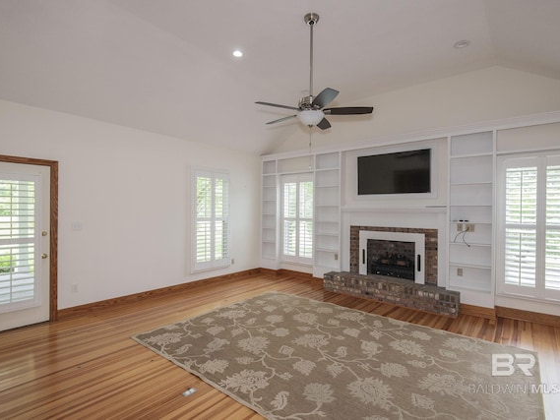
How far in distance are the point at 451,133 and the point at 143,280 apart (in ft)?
18.5

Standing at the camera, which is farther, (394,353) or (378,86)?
(378,86)

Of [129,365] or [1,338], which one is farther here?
[1,338]

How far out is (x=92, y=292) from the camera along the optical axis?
4.38 meters

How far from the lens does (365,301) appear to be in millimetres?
4981

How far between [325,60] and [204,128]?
101 inches

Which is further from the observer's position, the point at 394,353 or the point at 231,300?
the point at 231,300

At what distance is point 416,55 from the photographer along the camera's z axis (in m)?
3.98

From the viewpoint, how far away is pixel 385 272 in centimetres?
535

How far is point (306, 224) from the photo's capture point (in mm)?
6458

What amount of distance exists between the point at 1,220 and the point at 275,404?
3.92 meters

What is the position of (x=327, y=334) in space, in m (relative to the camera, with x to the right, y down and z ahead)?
(0.58, 1.54, 3.57)

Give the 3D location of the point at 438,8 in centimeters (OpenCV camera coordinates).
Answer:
(166, -211, 305)

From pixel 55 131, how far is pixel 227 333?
12.0ft

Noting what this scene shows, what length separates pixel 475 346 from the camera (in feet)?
10.8

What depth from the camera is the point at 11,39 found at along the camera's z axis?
3046 millimetres

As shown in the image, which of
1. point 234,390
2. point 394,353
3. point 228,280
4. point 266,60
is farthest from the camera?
point 228,280

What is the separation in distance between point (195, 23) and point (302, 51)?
1.39m

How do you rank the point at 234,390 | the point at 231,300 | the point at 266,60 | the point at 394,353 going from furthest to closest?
the point at 231,300 → the point at 266,60 → the point at 394,353 → the point at 234,390

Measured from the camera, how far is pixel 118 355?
306 cm

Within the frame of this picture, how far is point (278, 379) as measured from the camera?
2.65 meters

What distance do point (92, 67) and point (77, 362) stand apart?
3.42 meters

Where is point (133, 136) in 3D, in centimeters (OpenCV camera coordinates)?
(-248, -125, 487)
